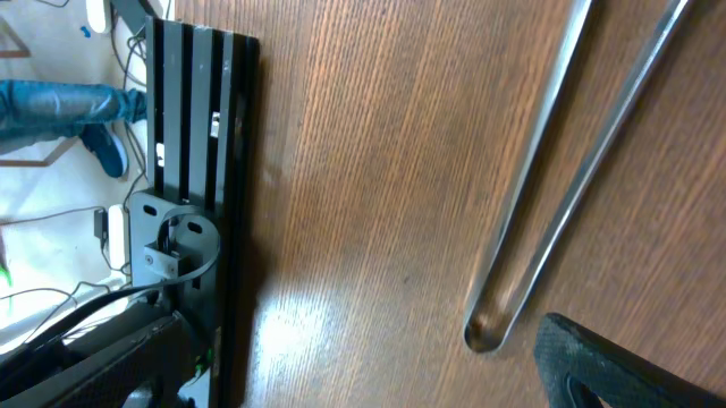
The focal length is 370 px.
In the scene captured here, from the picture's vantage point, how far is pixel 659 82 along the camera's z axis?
0.148 meters

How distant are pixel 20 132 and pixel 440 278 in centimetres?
127.9

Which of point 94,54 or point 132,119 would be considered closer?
point 132,119

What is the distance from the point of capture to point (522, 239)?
0.184 m

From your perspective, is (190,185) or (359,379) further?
(359,379)

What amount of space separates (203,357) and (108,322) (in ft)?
0.201

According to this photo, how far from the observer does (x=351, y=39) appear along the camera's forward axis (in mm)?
187

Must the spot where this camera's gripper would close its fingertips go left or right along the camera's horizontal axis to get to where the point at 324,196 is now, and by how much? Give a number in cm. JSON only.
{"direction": "left", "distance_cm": 2.2}

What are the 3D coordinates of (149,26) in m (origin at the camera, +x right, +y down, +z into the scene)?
(-0.120, -0.100, 0.203)

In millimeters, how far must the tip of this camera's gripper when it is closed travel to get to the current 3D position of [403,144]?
119

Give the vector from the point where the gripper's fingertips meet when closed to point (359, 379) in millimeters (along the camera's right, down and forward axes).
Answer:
(-2, 82, 149)

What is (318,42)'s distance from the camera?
0.633 feet

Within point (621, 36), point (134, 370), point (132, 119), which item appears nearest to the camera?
point (134, 370)

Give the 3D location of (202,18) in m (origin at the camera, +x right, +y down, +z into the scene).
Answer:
(-0.094, -0.109, 0.213)

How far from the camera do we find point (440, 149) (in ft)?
0.610

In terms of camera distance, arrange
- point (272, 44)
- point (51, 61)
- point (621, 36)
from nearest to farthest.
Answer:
1. point (621, 36)
2. point (272, 44)
3. point (51, 61)

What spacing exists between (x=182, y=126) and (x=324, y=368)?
0.182 metres

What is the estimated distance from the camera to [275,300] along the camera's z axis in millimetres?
251

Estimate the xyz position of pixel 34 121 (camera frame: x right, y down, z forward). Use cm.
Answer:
(-89.0, -22.5, 98.4)

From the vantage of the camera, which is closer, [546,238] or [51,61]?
[546,238]

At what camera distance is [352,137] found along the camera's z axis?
201mm

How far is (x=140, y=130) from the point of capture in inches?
49.57

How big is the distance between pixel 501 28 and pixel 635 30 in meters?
0.051

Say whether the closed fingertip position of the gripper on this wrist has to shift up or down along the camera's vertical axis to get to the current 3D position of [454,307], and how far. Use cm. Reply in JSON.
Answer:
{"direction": "down", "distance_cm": 2.4}

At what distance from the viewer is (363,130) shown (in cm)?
19.7

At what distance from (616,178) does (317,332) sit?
0.193 meters

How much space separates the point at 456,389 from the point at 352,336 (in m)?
0.071
